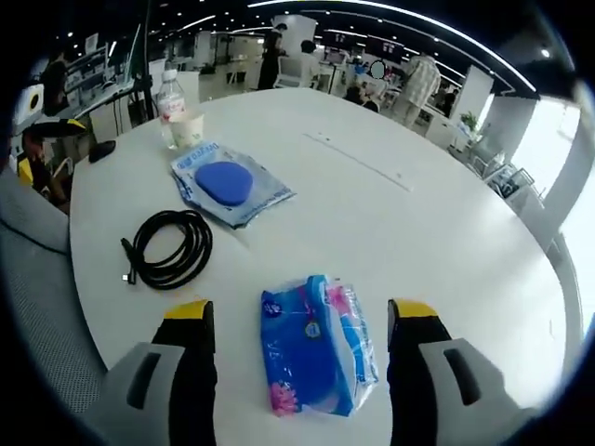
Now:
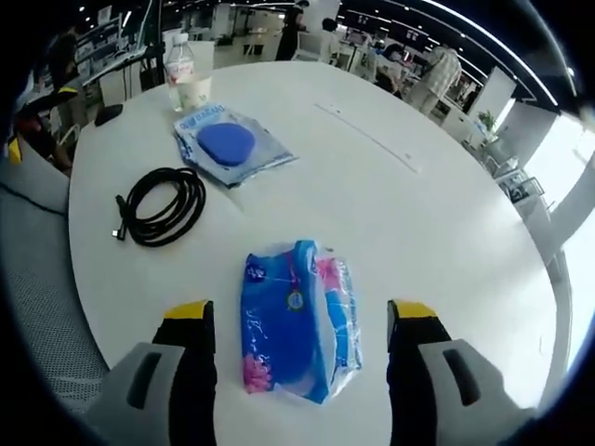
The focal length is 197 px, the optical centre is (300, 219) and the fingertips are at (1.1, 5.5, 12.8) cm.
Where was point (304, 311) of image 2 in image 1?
[322, 339]
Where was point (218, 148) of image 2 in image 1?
[217, 188]
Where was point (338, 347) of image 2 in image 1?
[356, 365]
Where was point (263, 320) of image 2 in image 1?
[284, 350]
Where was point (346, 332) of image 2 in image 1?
[360, 351]
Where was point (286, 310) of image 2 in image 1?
[305, 339]
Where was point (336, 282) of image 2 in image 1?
[346, 307]
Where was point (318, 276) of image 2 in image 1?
[331, 306]
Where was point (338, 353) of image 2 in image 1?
[357, 371]
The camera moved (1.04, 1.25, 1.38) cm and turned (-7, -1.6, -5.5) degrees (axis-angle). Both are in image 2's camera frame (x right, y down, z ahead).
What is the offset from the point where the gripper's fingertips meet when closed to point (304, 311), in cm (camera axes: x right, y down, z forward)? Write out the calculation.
Match in image 1: (322, 339)
Lens distortion: too large to triangulate
Depth ≈ 13.4 cm
Right of the camera ≈ 0.3 cm
Down from the camera ≈ 6.8 cm
From the fingertips = (right, down, depth) - fingertips = (0.3, 6.8, 13.4) - (1.1, 5.5, 12.8) = (-0.8, 1.3, 0.6) cm
Would closing now pinch that exact spot? maybe
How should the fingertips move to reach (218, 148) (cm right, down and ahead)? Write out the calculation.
Match in image 1: (217, 188)
Lens distortion: too large to triangulate
Depth ≈ 25.3 cm
Right of the camera ≈ -11.8 cm
Down from the camera ≈ -10.2 cm
From the fingertips = (right, down, depth) - fingertips = (-11.8, -10.2, 25.3) - (1.1, 5.5, 12.8) = (-12.9, -15.7, 12.5) cm
Would closing now pinch that exact spot? no
